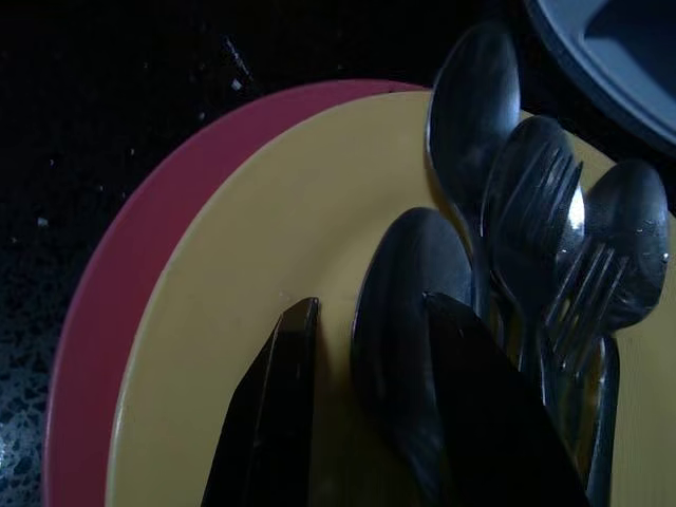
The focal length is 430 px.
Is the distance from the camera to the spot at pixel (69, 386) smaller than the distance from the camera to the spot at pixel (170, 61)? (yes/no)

yes

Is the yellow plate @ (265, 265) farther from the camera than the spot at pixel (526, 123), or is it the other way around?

the spot at pixel (526, 123)

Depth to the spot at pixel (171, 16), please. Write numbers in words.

eighteen centimetres

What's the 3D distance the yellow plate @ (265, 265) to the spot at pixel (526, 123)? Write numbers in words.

nine centimetres

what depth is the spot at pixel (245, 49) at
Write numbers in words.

eighteen centimetres

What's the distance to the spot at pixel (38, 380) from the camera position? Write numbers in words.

twelve centimetres

